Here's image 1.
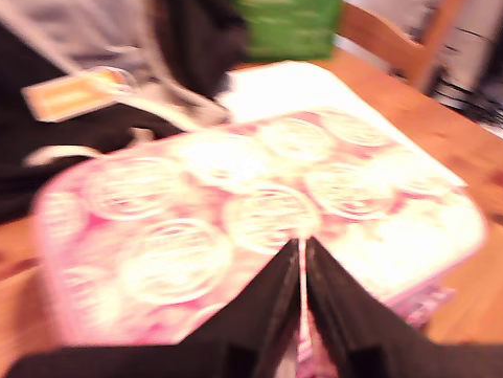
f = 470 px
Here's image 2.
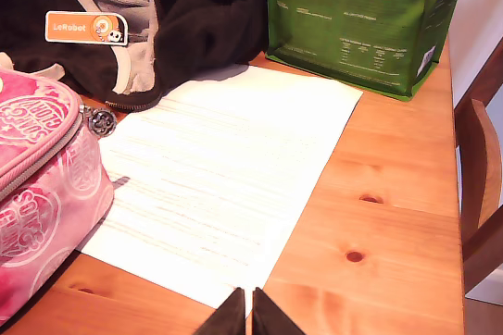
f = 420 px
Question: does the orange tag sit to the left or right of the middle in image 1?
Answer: left

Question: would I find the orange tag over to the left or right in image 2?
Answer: left

